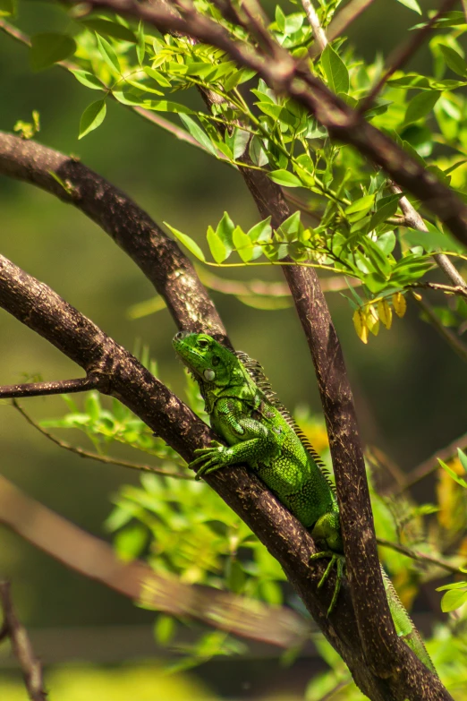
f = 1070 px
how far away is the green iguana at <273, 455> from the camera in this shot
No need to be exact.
Roughly 106 cm from the viewpoint.

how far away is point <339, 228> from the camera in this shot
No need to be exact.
Roughly 76 cm from the viewpoint.

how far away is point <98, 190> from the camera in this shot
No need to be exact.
Roughly 99 cm from the viewpoint.

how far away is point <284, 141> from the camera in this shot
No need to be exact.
Roughly 79 cm from the viewpoint.

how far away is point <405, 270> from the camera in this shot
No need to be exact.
Roughly 73 cm from the viewpoint.

